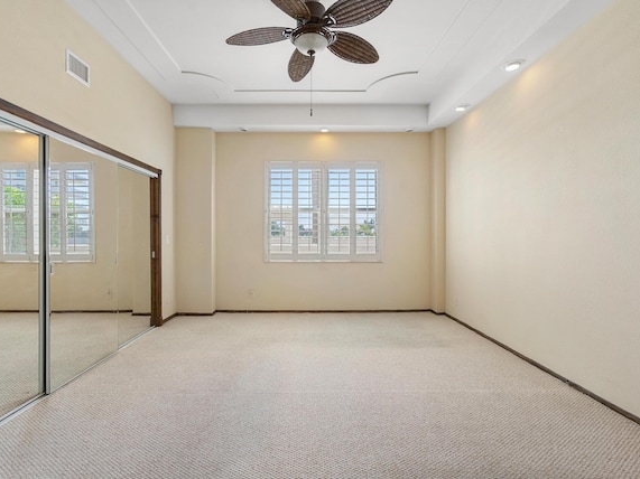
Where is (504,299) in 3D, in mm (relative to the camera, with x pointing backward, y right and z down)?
(-4076, 2085, 677)

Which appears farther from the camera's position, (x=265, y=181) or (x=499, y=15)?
(x=265, y=181)

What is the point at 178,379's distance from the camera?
306cm

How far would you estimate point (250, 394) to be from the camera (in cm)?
280

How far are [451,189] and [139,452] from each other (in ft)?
16.5

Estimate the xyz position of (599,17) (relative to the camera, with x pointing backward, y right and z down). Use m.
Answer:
(-2.74, 2.10, -1.68)

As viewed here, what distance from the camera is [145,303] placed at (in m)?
4.59

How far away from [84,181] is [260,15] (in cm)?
218

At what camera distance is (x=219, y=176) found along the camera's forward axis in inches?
222

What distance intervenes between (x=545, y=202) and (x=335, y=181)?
307cm

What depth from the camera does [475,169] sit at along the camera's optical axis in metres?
4.72

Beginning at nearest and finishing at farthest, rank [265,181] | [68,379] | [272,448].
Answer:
[272,448], [68,379], [265,181]

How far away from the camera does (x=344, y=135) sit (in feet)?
18.9

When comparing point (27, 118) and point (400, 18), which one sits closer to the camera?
point (27, 118)

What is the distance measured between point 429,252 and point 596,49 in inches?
137

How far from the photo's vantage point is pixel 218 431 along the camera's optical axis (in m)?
2.26

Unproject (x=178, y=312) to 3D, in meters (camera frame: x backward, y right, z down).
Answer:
(-5.41, -2.20, 1.14)

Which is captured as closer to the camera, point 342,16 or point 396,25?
point 342,16

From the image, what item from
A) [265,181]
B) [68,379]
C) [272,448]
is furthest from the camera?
[265,181]

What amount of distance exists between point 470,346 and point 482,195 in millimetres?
1876

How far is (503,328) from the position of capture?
13.4 ft

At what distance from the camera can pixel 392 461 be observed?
200 cm

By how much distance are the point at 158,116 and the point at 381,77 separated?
2.98m
